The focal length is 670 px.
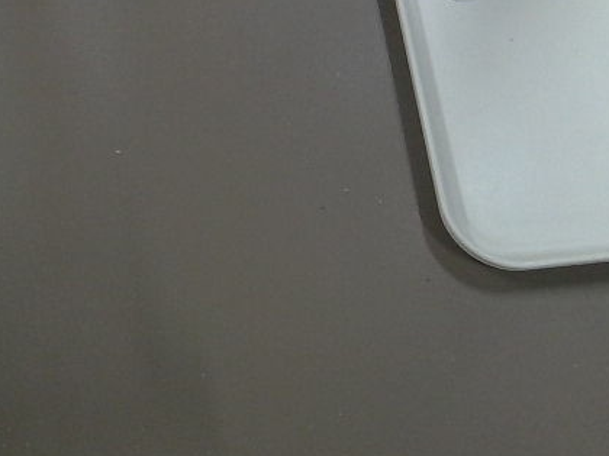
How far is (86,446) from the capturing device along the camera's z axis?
26.9cm

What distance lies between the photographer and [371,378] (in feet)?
0.944

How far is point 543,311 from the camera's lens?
0.305 m

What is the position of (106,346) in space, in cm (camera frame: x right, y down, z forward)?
(-8.3, 5.0, 28.4)

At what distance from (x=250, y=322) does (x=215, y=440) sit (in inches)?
2.02

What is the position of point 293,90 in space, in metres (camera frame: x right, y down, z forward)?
(-0.005, -0.068, 0.337)

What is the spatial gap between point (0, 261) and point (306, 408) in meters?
0.146

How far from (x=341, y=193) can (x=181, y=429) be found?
12.8 centimetres

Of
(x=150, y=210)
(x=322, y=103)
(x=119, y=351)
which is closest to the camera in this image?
(x=119, y=351)

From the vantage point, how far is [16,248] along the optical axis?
29.6cm

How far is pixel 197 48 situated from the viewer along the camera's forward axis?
1.121ft

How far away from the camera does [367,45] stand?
1.152 ft

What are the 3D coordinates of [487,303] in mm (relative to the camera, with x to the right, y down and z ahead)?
(83, 34, 305)

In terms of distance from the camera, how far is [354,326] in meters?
0.296

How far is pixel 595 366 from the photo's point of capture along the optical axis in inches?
11.71

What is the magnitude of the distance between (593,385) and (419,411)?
0.080 metres

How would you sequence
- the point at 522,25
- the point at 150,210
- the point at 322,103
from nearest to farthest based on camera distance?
the point at 150,210 → the point at 322,103 → the point at 522,25

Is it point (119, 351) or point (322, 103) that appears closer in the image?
point (119, 351)

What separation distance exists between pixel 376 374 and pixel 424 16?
192mm

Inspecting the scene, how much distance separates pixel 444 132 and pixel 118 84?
16.1 centimetres

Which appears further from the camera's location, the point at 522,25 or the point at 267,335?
the point at 522,25

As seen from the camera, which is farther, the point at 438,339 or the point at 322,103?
the point at 322,103

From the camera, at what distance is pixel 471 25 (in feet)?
1.179
